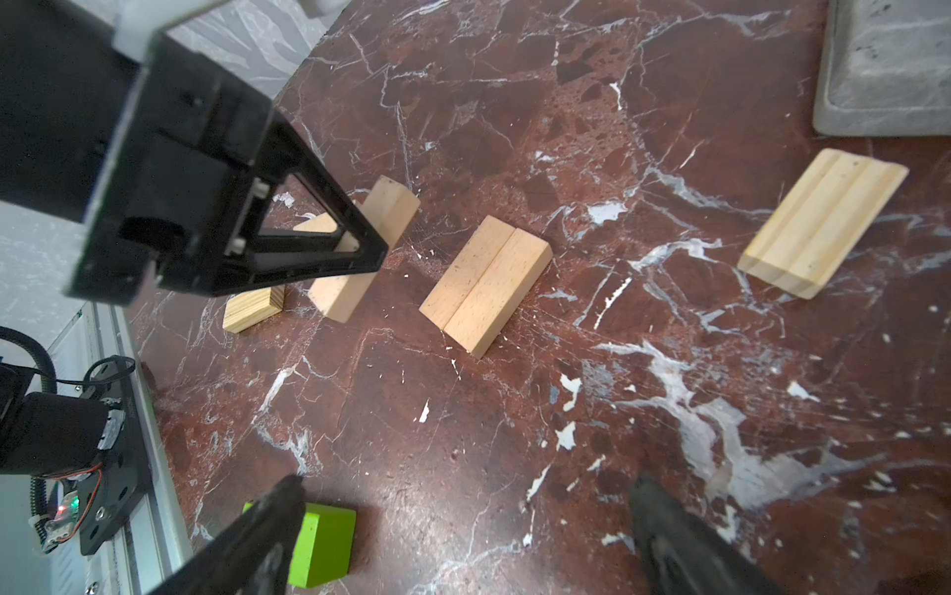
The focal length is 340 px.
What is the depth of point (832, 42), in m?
0.17
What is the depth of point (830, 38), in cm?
17.4
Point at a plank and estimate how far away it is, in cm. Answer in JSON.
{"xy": [391, 205], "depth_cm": 17.3}
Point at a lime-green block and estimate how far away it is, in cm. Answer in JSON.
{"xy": [325, 538], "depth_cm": 17.6}
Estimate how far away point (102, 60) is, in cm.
8.8
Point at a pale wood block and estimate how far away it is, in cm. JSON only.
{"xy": [480, 251], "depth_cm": 21.5}
